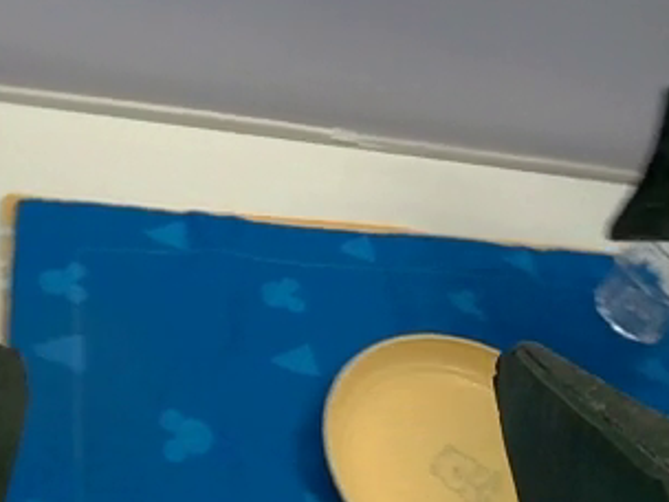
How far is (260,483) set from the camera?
49.9cm

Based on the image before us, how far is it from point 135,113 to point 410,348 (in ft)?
1.043

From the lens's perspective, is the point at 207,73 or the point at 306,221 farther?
the point at 207,73

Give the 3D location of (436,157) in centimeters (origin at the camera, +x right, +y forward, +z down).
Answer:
(9.8, 83.7, -9.0)

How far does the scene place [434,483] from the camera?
539mm

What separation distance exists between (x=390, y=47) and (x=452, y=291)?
0.231 m

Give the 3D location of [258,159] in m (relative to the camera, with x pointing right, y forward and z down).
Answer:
(-0.065, 0.735, -0.078)

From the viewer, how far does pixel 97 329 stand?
0.541 metres

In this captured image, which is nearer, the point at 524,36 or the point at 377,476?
the point at 377,476

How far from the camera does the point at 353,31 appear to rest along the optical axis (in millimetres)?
750

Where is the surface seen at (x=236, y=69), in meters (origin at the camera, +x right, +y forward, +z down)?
(-0.086, 0.750, -0.158)

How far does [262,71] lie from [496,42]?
0.704 feet

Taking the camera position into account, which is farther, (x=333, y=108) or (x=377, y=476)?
(x=333, y=108)

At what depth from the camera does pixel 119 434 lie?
490 millimetres

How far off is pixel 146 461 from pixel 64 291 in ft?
0.448

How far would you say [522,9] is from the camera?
2.536 ft

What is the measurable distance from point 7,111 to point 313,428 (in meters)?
0.356

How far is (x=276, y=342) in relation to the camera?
584 millimetres

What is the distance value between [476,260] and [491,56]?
0.202 metres

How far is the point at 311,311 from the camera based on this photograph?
618 mm

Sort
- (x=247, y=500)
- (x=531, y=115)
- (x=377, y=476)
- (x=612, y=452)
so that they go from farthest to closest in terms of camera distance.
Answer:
(x=531, y=115) → (x=377, y=476) → (x=247, y=500) → (x=612, y=452)

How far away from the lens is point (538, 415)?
0.428 ft

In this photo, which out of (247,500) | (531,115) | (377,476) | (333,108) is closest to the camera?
(247,500)
